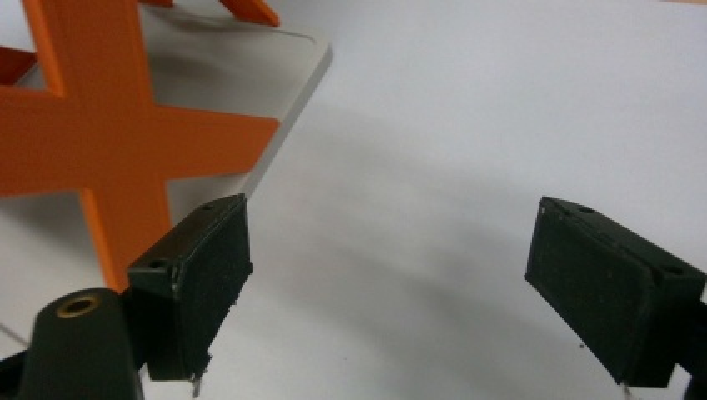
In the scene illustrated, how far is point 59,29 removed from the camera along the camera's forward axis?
4.15 inches

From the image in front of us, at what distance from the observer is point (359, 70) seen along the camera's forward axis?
0.817ft

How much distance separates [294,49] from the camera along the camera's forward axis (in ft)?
0.837

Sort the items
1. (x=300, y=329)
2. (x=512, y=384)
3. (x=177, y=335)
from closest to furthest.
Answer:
(x=177, y=335), (x=512, y=384), (x=300, y=329)

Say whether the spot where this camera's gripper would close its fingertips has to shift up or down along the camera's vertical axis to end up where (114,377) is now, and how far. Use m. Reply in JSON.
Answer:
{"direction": "down", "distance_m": 0.017}

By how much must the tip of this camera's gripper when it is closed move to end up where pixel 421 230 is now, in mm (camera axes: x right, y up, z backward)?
(27, -10, -80)

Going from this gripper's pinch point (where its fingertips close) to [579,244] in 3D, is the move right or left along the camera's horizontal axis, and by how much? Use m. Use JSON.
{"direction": "right", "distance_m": 0.041}

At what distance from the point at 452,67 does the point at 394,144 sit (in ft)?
0.235

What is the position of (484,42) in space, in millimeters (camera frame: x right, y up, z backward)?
(90, 107, -246)

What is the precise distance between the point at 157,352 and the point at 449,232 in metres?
0.152

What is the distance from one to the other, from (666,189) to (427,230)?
0.406 feet

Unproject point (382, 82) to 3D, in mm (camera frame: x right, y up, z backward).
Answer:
(20, 78, -242)

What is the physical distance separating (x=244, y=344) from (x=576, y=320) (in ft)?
0.491

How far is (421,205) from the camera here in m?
0.199

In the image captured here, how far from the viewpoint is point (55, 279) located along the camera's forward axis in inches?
8.19

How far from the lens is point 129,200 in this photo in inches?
5.58

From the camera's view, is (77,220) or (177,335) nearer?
(177,335)

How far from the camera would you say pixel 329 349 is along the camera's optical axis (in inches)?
6.81

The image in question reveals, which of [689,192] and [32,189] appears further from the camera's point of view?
[689,192]

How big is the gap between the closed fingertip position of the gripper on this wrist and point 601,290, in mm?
58

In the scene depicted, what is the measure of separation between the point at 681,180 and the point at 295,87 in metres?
0.224

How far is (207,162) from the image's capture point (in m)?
0.177

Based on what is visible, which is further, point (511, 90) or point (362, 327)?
point (511, 90)

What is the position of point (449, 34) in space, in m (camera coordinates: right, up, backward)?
(0.068, 0.117, -0.254)

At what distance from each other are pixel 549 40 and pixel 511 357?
20.2cm

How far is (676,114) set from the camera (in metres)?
0.203

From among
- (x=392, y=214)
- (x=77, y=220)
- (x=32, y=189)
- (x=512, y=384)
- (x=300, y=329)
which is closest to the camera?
(x=32, y=189)
